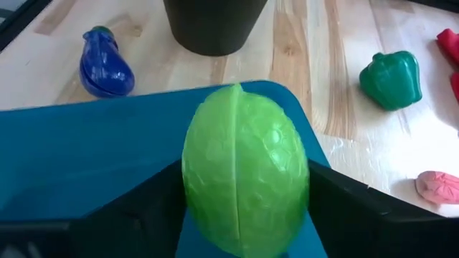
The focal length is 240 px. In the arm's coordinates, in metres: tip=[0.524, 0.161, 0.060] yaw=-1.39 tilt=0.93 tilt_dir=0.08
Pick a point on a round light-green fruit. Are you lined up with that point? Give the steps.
Round light-green fruit: pixel (244, 172)
Where the gripper would land if lowered vertically: (250, 168)
Gap right in the image ~ -0.009 m
Gap up in the image ~ -0.016 m
Image right, in the arm's axes = (cos(yaw), sin(yaw)) = (cos(-1.39), sin(-1.39)) = (0.180, -0.984)
Image up, in the arm's axes = (-sin(yaw), cos(yaw)) = (0.984, 0.180)
Move = gap right * image right + gap up * image up = -0.009 * (0.180, -0.984) + (-0.016) * (0.984, 0.180) = (-0.017, 0.006) m
New position = tip + move = (0.524, 0.161) + (-0.017, 0.006) = (0.507, 0.167) m
Distance to move = sqrt((-0.017)**2 + 0.006**2) = 0.018 m
Lined up (within 0.02 m)? 0.018 < 0.02, so yes
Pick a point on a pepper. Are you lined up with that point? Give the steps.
Pepper: pixel (391, 79)
Where the gripper would land if lowered vertically: (250, 168)
Gap right in the image ~ 0.141 m
Gap up in the image ~ 0.105 m
Image right, in the arm's axes = (cos(yaw), sin(yaw)) = (cos(-1.39), sin(-1.39)) = (0.180, -0.984)
Image up, in the arm's axes = (-sin(yaw), cos(yaw)) = (0.984, 0.180)
Move = gap right * image right + gap up * image up = 0.141 * (0.180, -0.984) + 0.105 * (0.984, 0.180) = (0.129, -0.120) m
New position = tip + move = (0.524, 0.161) + (0.129, -0.120) = (0.653, 0.041) m
Distance to move = sqrt(0.129**2 + (-0.120)**2) = 0.176 m
Lined up (within 0.02 m)? 0.176 >= 0.02, so no
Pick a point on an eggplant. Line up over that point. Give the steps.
Eggplant: pixel (106, 66)
Where the gripper would land if lowered vertically: (250, 168)
Gap right in the image ~ -0.096 m
Gap up in the image ~ 0.087 m
Image right, in the arm's axes = (cos(yaw), sin(yaw)) = (cos(-1.39), sin(-1.39)) = (0.180, -0.984)
Image up, in the arm's axes = (-sin(yaw), cos(yaw)) = (0.984, 0.180)
Move = gap right * image right + gap up * image up = -0.096 * (0.180, -0.984) + 0.087 * (0.984, 0.180) = (0.068, 0.110) m
New position = tip + move = (0.524, 0.161) + (0.068, 0.110) = (0.592, 0.271) m
Distance to move = sqrt(0.068**2 + 0.110**2) = 0.129 m
Already lined up (within 0.02 m)? 0.129 >= 0.02, so no
